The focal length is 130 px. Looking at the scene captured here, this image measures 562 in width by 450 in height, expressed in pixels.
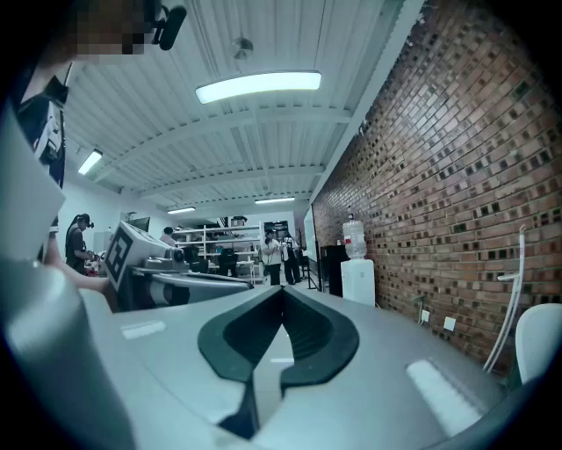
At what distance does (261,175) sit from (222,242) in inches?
102.85

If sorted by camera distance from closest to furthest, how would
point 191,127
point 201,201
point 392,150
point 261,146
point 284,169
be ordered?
point 392,150, point 191,127, point 261,146, point 284,169, point 201,201

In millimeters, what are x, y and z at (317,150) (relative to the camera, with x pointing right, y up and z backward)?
(696, 1466, -2450)

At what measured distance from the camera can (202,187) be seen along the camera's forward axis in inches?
134.70

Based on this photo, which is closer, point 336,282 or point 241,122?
point 241,122

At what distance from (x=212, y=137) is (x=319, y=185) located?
2674 millimetres

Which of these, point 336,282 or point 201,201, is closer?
point 336,282

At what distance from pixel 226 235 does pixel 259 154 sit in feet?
10.45

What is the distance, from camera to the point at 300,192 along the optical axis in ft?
14.65

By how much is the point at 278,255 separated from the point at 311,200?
2255mm

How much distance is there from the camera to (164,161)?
2046 mm

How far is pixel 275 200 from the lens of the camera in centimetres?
385.4

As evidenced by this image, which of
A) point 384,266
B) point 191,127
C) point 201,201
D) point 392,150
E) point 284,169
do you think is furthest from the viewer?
point 201,201

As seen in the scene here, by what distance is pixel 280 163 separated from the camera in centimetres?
279.5

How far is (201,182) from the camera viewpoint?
2.95 m

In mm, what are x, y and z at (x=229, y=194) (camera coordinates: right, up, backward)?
(-1760, 940, -4155)

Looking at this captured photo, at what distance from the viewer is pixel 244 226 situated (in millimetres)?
4228

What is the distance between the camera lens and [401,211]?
95.6 centimetres

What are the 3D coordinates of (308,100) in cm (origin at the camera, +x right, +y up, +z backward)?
(33.8, 161.8, -137.0)

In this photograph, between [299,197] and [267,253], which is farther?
[299,197]

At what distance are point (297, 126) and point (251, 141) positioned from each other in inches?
32.17

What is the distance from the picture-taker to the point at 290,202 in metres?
4.63

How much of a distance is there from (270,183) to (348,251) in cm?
291.2
